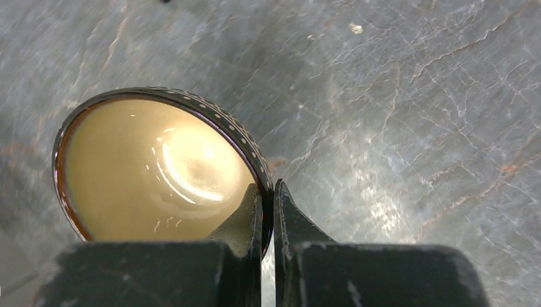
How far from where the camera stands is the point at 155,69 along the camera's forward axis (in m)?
0.249

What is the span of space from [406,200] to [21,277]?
0.308 m

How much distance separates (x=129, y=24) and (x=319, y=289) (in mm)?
280

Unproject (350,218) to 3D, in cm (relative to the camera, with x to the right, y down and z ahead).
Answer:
(6.7, 5.4, 23.9)

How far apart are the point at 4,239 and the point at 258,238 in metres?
0.272

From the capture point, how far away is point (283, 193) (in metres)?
0.123

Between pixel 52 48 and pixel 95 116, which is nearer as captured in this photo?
pixel 95 116

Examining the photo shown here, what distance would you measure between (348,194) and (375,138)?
0.051m

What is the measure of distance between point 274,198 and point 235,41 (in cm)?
16.5

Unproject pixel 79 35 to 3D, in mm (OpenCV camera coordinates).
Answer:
(-170, -104, 256)

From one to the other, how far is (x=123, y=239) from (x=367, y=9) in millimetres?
229

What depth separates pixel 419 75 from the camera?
21.8 centimetres

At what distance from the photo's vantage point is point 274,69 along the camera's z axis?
23.4 cm

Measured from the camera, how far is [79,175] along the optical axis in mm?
151

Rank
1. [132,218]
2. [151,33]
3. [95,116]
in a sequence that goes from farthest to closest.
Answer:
[151,33] → [132,218] → [95,116]

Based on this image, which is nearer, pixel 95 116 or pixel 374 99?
pixel 95 116

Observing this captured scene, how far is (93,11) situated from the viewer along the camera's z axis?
25.1 centimetres

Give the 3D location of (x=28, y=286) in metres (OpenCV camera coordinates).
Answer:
(-0.187, 0.103, 0.222)

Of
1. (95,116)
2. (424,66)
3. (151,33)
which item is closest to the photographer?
(95,116)

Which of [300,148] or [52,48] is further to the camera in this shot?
[52,48]

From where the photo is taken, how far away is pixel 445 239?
230mm

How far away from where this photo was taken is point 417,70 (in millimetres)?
217

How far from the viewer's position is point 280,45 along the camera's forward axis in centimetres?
23.1
